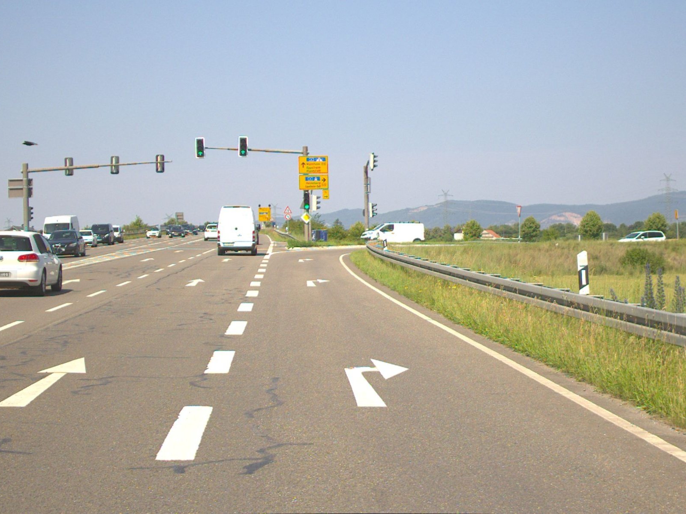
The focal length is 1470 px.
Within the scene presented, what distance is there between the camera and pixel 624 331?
15.4m

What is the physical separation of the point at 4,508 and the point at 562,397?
22.4 feet

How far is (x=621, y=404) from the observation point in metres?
13.3

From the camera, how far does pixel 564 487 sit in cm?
885

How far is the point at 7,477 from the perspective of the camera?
912 centimetres

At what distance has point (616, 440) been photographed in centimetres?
1093

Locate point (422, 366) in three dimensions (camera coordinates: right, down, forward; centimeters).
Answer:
(91, 125, 1680)

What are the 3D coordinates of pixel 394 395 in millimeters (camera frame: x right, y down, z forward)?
(485, 1298, 13889)

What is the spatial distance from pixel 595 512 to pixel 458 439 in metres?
2.75

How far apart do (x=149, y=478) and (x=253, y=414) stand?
3.16m

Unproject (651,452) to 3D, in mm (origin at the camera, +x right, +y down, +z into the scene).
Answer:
(2185, 1373, 10362)

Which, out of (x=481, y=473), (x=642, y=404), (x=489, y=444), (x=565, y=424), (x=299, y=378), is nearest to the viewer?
(x=481, y=473)

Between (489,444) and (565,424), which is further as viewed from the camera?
(565,424)

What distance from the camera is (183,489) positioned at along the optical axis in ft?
28.7

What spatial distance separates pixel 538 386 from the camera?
48.2ft

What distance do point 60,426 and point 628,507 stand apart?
510 centimetres

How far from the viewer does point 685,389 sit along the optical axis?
1228cm

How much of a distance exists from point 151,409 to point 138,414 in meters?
0.39

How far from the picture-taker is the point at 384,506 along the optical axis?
8.35 m

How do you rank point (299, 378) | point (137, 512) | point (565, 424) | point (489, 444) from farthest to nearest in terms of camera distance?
point (299, 378)
point (565, 424)
point (489, 444)
point (137, 512)

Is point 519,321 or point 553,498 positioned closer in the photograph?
point 553,498

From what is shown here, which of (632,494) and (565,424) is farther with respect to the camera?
(565,424)

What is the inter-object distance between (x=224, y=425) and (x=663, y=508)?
431cm
